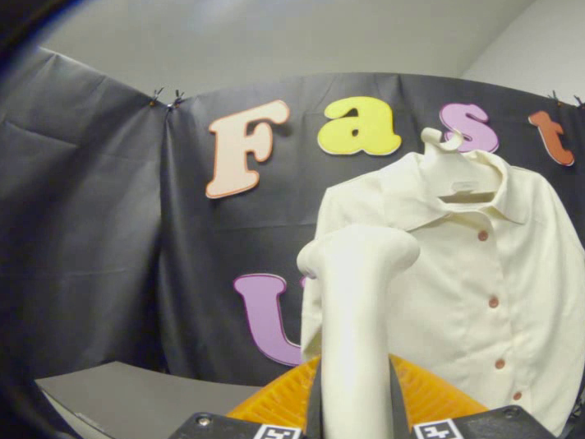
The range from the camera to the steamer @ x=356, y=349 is 4.2 inches.
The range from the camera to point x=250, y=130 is 30.9 inches.
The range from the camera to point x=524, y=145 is 24.8 inches.
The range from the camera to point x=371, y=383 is 3.6 inches.
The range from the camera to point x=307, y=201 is 26.9 inches.
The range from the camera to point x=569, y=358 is 6.7 inches.
